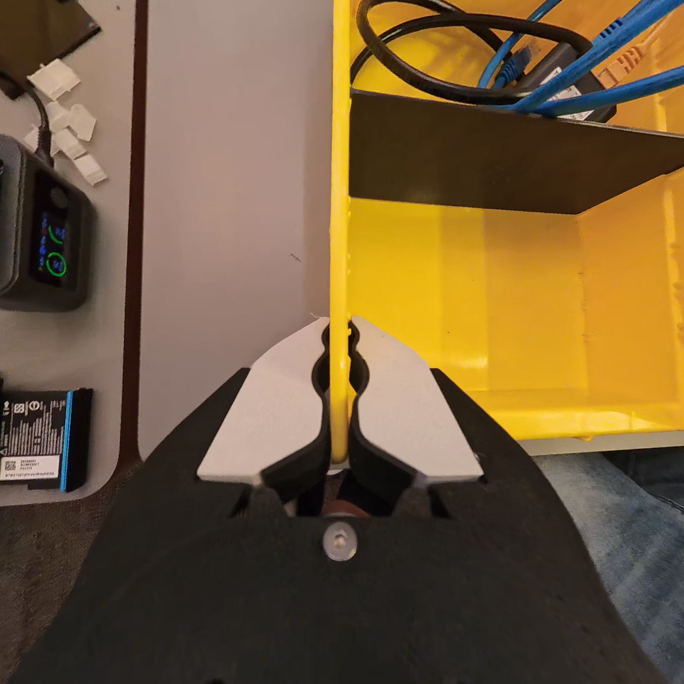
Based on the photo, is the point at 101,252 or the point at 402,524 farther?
the point at 101,252

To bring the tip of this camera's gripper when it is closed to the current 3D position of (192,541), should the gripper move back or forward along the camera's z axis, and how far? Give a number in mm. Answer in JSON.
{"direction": "back", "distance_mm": 94}

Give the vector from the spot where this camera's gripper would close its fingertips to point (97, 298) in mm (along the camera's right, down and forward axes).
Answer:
(-152, -17, 36)

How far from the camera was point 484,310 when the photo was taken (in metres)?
0.199

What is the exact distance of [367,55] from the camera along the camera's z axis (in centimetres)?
19.2

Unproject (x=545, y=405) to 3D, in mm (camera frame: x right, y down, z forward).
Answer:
(110, 34, 154)

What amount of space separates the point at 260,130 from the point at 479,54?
0.169m

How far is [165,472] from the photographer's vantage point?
64 millimetres

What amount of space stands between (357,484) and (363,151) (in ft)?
0.618

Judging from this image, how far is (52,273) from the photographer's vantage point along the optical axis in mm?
150

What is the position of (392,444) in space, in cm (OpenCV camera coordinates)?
(1.2, 2.5, 6.9)

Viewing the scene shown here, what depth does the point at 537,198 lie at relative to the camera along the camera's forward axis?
0.190 metres

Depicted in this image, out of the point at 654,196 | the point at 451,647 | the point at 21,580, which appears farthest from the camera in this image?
the point at 21,580

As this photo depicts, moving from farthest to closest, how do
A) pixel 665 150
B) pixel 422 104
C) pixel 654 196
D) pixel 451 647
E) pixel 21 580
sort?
pixel 21 580
pixel 654 196
pixel 665 150
pixel 422 104
pixel 451 647

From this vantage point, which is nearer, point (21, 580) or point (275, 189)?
point (275, 189)

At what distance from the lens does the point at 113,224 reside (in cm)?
18.3

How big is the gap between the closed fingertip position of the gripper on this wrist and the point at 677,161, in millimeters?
199

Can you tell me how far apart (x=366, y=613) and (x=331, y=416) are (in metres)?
0.063

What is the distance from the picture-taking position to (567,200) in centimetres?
19.2

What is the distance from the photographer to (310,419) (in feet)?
0.250

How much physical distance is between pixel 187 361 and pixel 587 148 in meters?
0.246

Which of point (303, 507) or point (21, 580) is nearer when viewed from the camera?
point (303, 507)

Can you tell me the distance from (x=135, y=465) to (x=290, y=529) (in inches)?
7.66

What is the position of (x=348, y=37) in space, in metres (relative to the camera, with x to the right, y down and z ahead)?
(0.002, -0.113, 0.107)

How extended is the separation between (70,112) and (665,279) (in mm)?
371

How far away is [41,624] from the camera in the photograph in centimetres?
74.6

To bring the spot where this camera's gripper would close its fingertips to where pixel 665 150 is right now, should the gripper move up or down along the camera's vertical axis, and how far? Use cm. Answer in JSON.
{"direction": "up", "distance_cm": 8.7}
